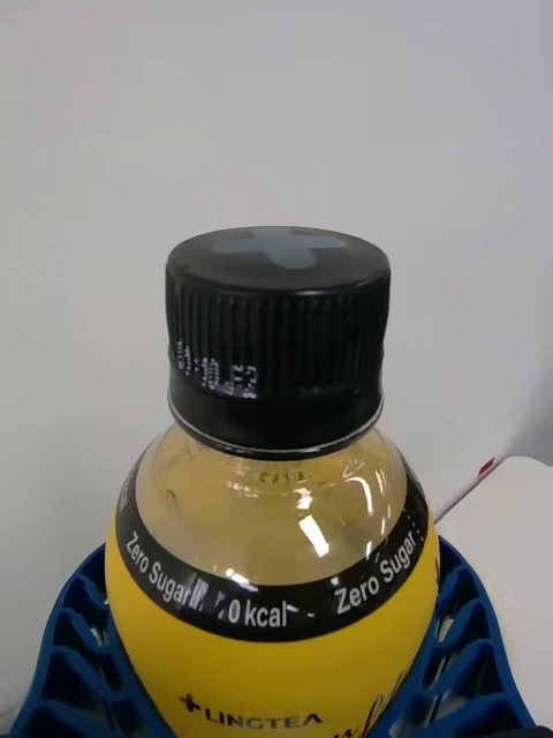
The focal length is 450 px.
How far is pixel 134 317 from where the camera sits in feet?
0.775

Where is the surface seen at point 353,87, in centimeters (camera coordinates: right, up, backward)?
(4.7, 17.1, -27.0)

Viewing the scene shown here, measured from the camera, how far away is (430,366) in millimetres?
461

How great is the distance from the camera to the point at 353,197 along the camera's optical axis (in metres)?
0.303

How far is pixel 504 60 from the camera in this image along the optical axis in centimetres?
33.7

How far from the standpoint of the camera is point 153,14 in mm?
196

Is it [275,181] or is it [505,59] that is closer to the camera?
[275,181]

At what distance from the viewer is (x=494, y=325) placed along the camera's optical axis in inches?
20.06

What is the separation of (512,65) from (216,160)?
0.270 m

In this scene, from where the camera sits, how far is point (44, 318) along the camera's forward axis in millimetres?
209

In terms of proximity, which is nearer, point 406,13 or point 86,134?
point 86,134

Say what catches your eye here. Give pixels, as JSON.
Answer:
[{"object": "black cap", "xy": [278, 336]}]

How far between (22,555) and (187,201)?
0.689 ft

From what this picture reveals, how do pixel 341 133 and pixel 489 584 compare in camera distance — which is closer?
pixel 341 133

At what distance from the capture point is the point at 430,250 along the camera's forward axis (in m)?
0.381

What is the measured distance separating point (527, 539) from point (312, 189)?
580mm

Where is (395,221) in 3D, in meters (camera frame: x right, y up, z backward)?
(0.091, 0.112, -0.339)

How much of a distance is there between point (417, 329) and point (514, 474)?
0.440 meters
